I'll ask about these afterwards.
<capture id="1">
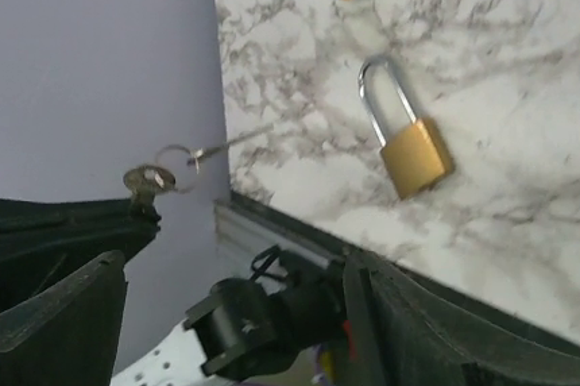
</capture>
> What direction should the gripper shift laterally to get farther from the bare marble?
left
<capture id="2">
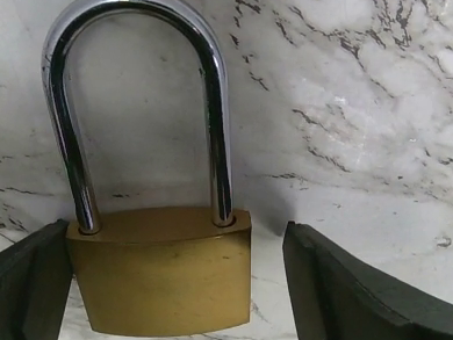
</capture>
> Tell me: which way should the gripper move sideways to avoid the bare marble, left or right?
left
